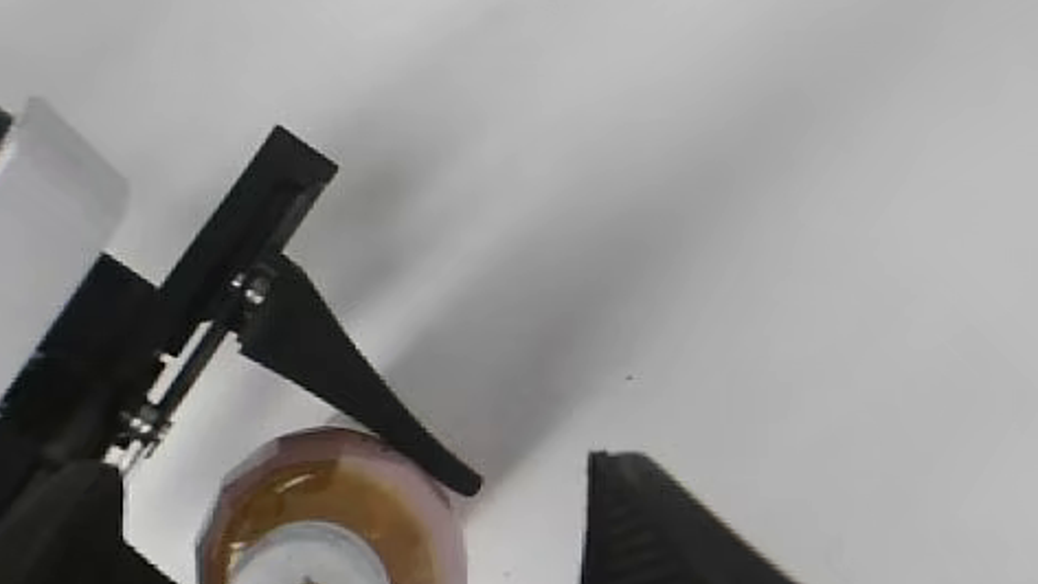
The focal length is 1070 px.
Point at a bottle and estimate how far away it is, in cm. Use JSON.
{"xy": [330, 552], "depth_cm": 19.3}
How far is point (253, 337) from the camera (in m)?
0.248
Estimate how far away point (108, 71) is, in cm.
43.1
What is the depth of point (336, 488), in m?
0.234
